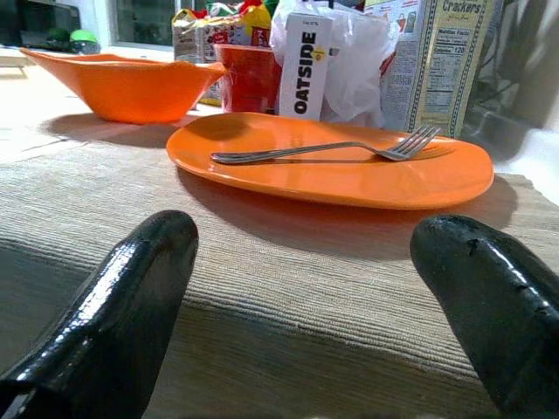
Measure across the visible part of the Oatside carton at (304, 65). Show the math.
True size ≈ 4.6 cm
Edge pixels: (284, 63), (326, 68)
Size in pixels = √((326 − 284)² + (68 − 63)²) = 42 px
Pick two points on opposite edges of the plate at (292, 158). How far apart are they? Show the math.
True size ≈ 20.7 cm
Edge pixels: (167, 143), (492, 183)
Size in pixels = √((492 − 167)² + (183 − 143)²) = 327 px
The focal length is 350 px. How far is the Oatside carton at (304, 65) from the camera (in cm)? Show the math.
Distance from the camera = focal length × true size ÷ size in pixels = 350 × 4.6 ÷ 42 = 38.3 cm
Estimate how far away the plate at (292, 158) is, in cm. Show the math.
Distance from the camera = focal length × true size ÷ size in pixels = 350 × 20.7 ÷ 327 = 22.2 cm
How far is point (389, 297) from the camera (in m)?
0.12
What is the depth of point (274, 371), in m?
0.11
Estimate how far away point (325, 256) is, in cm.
14.0
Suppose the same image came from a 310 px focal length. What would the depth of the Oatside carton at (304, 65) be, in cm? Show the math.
Distance from the camera = focal length × true size ÷ size in pixels = 310 × 4.6 ÷ 42 = 34.0 cm
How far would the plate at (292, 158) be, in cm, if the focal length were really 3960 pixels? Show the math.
Distance from the camera = focal length × true size ÷ size in pixels = 3960 × 20.7 ÷ 327 = 250.7 cm
